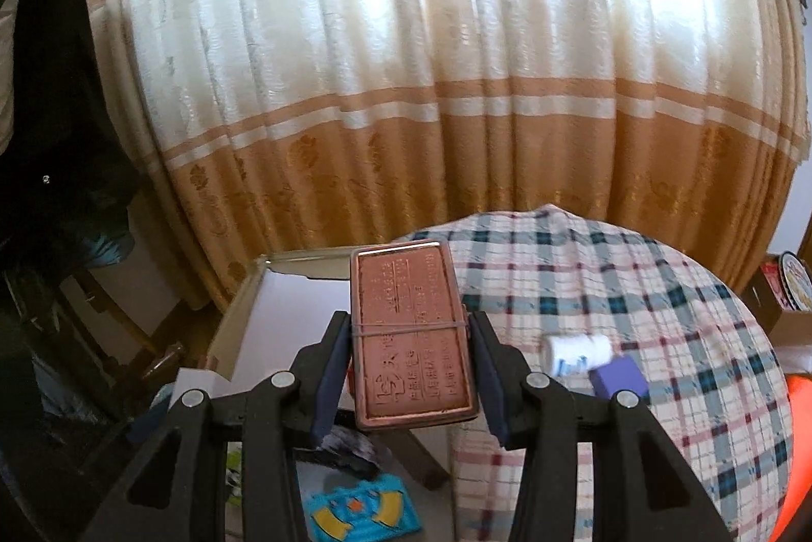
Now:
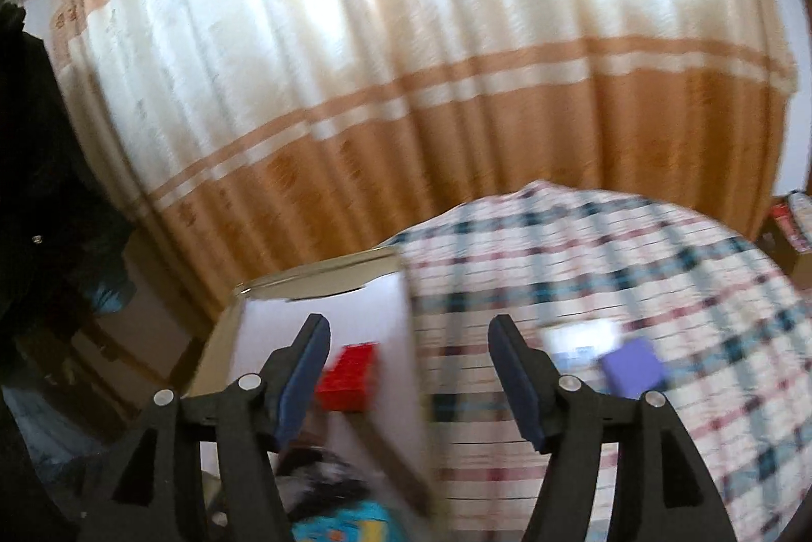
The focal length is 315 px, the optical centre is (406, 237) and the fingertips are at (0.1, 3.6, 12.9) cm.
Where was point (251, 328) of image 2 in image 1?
[266, 301]
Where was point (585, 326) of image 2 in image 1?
[582, 340]
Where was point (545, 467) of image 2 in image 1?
[523, 461]
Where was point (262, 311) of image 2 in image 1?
[279, 285]
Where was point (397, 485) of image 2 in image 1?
[412, 460]
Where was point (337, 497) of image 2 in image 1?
[356, 469]
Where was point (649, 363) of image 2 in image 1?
[633, 380]
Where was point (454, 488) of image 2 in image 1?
[459, 468]
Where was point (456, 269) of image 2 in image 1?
[470, 273]
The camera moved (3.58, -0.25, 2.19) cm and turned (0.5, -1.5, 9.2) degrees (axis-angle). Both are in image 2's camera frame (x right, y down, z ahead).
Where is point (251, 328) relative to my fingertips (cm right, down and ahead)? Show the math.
Same point in image 1: (266, 301)
Lens distortion: too large to triangulate
Depth by eye ~ 29.8 cm
Right of the camera ~ -16.6 cm
Down from the camera ~ 9.7 cm
Offset = (right, down, depth) - fingertips = (-16.6, 9.7, 29.8) - (0.1, 3.6, 12.9) = (-16.7, 6.1, 16.9) cm
If I closed now, would that point be between the fingertips? no
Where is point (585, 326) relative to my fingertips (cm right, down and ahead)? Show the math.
Same point in image 1: (582, 340)
Lens distortion: too large to triangulate
Depth by eye ~ 18.9 cm
Right of the camera ~ 12.5 cm
Down from the camera ~ 6.2 cm
Offset = (right, down, depth) - fingertips = (12.5, 6.2, 18.9) - (0.1, 3.6, 12.9) = (12.4, 2.6, 6.0) cm
If I closed now, would that point be between the fingertips? no
